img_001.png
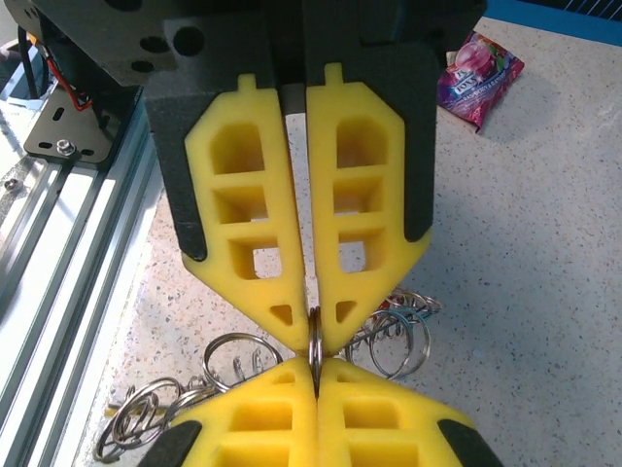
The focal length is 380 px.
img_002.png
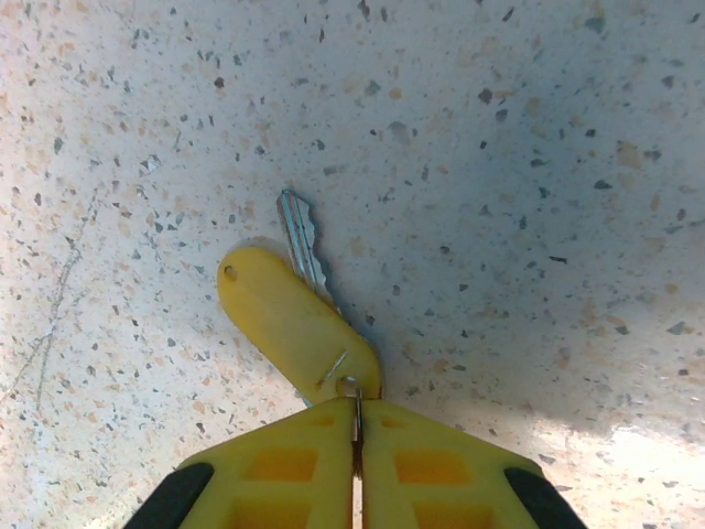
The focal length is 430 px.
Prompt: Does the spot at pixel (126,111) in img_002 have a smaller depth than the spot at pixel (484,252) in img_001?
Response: Yes

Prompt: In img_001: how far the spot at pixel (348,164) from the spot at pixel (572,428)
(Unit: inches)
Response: 12.8 in

